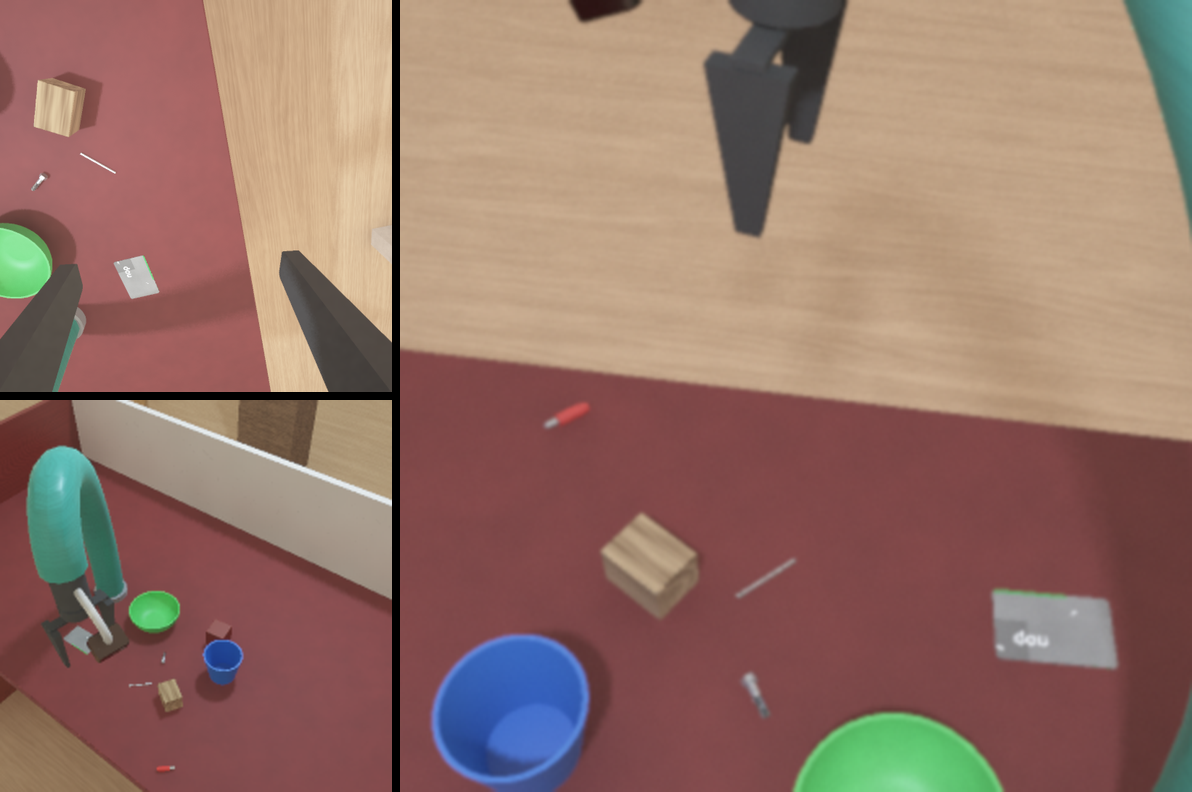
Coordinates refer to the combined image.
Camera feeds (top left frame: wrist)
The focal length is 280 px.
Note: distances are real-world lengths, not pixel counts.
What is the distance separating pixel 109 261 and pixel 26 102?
0.265 metres

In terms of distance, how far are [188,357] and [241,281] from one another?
0.224 m

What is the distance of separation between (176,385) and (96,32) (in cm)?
68.1

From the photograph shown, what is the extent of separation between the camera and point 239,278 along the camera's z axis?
0.490 m

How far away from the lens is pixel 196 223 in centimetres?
43.6

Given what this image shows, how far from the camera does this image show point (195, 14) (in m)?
0.316

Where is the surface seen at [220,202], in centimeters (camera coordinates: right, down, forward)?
(3.7, 1.0, 42.2)

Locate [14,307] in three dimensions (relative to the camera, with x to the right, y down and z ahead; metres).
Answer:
(-0.333, 0.206, 0.493)

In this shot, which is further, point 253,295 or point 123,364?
point 123,364

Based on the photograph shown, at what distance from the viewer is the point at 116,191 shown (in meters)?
0.405

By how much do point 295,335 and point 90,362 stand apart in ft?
5.434

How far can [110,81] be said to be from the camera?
34.0cm

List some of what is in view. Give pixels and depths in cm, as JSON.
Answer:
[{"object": "bowl", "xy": [5, 260], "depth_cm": 43.9}, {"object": "bolt", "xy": [39, 181], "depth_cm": 38.2}, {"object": "card", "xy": [137, 276], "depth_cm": 47.5}, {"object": "block", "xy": [58, 106], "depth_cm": 31.1}]

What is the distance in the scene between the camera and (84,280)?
473 millimetres

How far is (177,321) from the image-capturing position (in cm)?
52.8

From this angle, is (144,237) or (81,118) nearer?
(81,118)

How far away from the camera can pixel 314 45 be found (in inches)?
44.14
